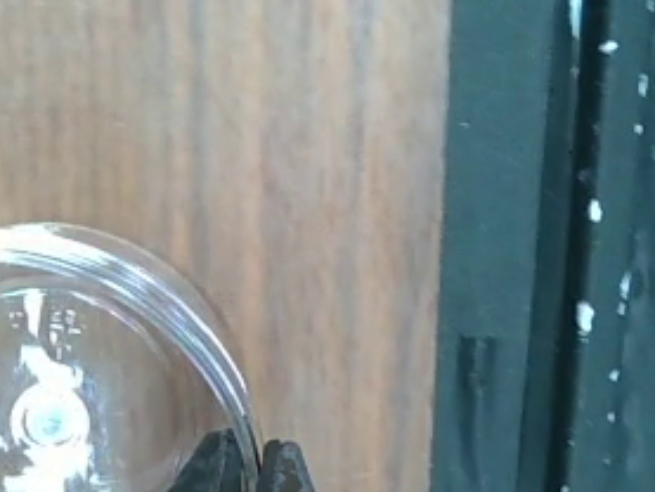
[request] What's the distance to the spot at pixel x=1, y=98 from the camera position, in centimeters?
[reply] 18.4 centimeters
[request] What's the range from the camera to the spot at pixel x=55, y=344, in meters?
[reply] 0.186 meters
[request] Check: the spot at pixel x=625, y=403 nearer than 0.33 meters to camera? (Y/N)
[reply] Y
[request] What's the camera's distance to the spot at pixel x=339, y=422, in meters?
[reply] 0.202 meters
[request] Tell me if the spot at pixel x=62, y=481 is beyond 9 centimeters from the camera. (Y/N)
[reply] Y
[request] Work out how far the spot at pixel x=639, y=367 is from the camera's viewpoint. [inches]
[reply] 8.2 inches
